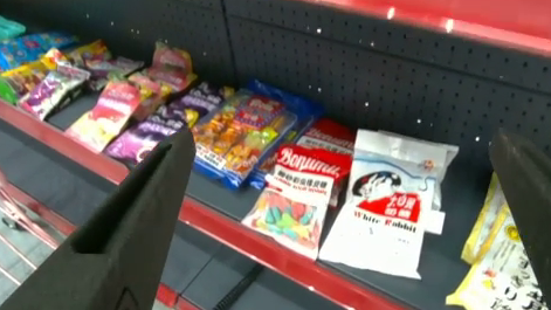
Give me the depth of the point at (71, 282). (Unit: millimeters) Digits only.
75
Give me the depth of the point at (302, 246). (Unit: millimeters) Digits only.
553
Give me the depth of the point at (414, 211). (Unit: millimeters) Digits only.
531
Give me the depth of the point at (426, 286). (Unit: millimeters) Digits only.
498
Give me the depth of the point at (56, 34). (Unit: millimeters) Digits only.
1088
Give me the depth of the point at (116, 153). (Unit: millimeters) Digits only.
724
